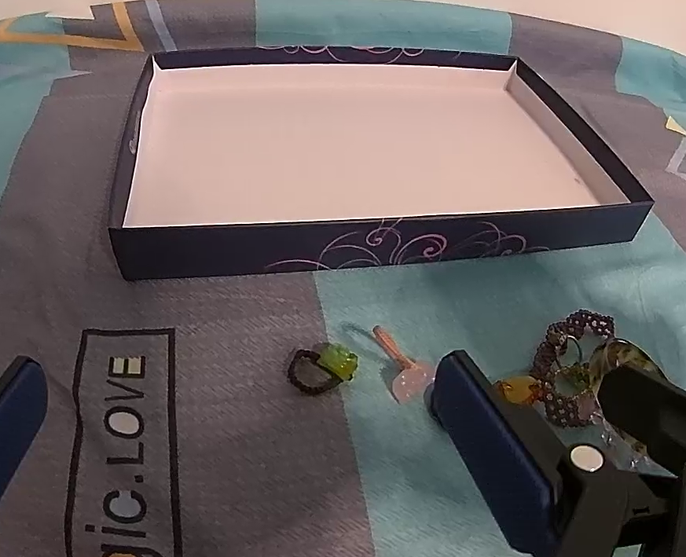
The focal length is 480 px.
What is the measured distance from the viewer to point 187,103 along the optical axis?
0.30 m

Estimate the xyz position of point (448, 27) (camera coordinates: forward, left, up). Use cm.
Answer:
(40.6, -11.0, 22.9)

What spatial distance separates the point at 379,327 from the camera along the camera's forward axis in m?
0.21

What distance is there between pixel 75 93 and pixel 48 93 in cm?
2.6

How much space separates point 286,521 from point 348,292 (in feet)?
0.34

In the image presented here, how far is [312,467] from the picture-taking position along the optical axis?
0.535ft

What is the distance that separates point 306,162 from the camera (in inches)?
10.84

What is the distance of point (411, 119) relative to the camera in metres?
0.32

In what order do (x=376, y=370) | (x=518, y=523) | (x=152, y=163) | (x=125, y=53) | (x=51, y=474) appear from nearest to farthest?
(x=518, y=523)
(x=51, y=474)
(x=376, y=370)
(x=152, y=163)
(x=125, y=53)

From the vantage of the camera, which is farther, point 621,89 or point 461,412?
point 621,89

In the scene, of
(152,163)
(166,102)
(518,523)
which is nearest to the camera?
(518,523)

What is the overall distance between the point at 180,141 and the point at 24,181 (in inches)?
3.93

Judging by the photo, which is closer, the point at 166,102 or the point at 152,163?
the point at 152,163

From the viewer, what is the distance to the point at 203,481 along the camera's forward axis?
0.498 ft

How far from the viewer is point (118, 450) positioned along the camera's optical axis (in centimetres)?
15.2

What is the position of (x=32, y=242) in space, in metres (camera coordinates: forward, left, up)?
(0.206, 0.154, 0.015)

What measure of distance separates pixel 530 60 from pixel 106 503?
511mm

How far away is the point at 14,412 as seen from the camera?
0.266 ft

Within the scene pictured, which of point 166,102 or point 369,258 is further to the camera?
point 166,102

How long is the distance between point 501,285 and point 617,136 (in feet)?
0.78

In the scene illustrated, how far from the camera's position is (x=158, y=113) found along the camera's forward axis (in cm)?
29.3

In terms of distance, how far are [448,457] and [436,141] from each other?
0.686 feet

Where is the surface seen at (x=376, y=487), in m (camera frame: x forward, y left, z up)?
(0.161, -0.015, -0.074)
